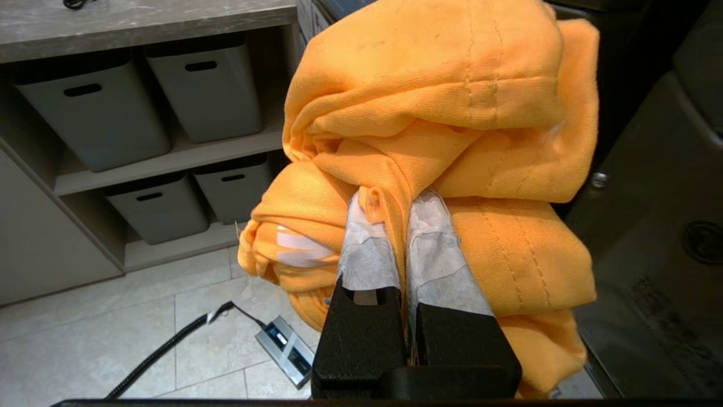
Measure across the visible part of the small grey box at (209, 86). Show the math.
Physical span ≈ 23.5 cm
Edges: (166, 96), (252, 78)
Span in the image = √((252 − 166)² + (96 − 78)²) = 88 px
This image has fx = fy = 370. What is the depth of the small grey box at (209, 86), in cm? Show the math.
Depth = focal length × physical span ÷ span in the image = 370 × 23.5 ÷ 88 = 98.8 cm
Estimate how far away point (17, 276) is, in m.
1.177
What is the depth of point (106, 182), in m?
1.060
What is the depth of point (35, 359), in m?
1.166
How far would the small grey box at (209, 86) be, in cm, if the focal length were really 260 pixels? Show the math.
Depth = focal length × physical span ÷ span in the image = 260 × 23.5 ÷ 88 = 69.4 cm
